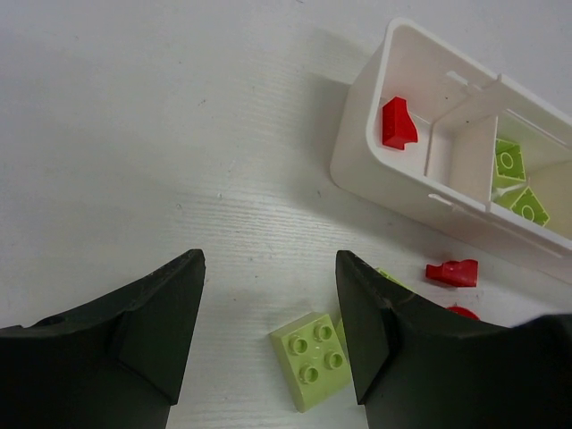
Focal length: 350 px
(1) Someone told to hand over the right one of the lime brick at (307,344) and the red lego at (398,127), as seen in this photo, gives the lime brick at (307,344). Was that wrong?
[A] yes
[B] no
Solution: A
(2) Splitting the picture with one vertical line so the lime brick at (307,344) and the red lego at (398,127) land on different sides, which side gets the red lego at (398,127): left or right?
[A] right
[B] left
Solution: A
